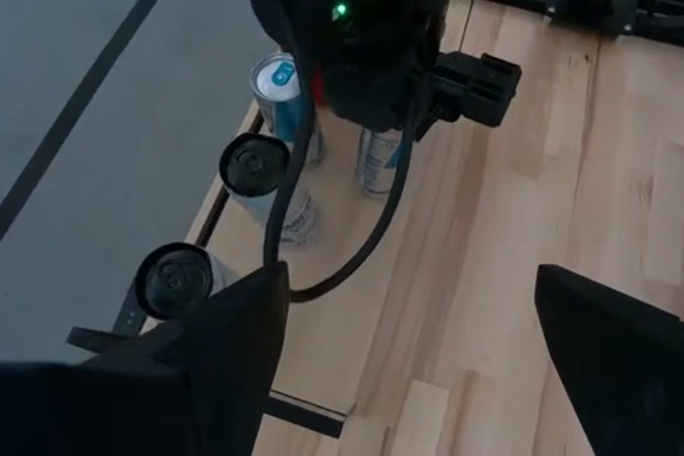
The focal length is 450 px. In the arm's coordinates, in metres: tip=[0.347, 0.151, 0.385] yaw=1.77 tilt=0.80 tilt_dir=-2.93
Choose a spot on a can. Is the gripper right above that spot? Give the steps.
Can: at (274, 85)
Going straight down, the gripper lands at: (402, 394)
Offset right in the picture: about -0.110 m
Offset up in the picture: about 0.238 m
Picture right, in the arm's axes = (cos(yaw), sin(yaw)) = (cos(1.77), sin(1.77)) = (-0.198, 0.980)
Picture up, in the arm's axes = (-sin(yaw), cos(yaw)) = (-0.980, -0.198)
Move = offset right * picture right + offset up * picture up = -0.110 * (-0.198, 0.980) + 0.238 * (-0.980, -0.198) = (-0.211, -0.155) m
Goal = tip + move = (0.347, 0.151) + (-0.211, -0.155) = (0.136, -0.004) m
Length of the move = sqrt((-0.211)^2 + (-0.155)^2) = 0.262 m
Lined up (within 0.02 m)? 0.262 >= 0.02, so no
